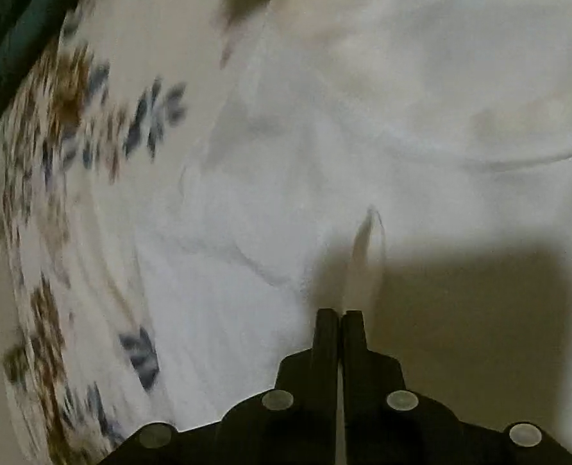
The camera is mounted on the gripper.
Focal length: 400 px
1. How far away does the surface at (x=488, y=115) sit from the point where this was shot?
About 14.0 cm
2. Please report the distance between the lens and the surface at (x=388, y=58).
About 17.4 cm
3. Depth to the surface at (x=248, y=146), please.
About 23.3 cm
4. How far from the camera would you say the surface at (x=519, y=401) is?
About 12.6 cm
5. By how much does the camera's distance to the surface at (x=343, y=194) exceed its distance to the surface at (x=329, y=386)?
About 10.0 cm
6. What's the camera depth reading for the surface at (x=210, y=368)?
About 24.6 cm
